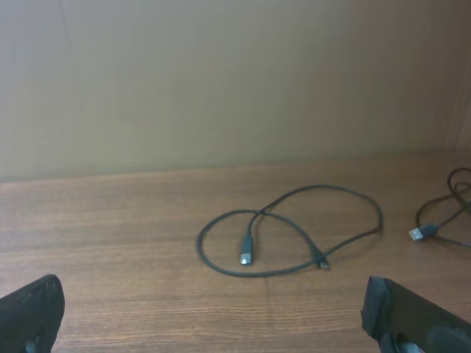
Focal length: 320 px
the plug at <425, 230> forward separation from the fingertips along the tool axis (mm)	260
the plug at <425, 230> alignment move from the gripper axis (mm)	256 right; 155 down
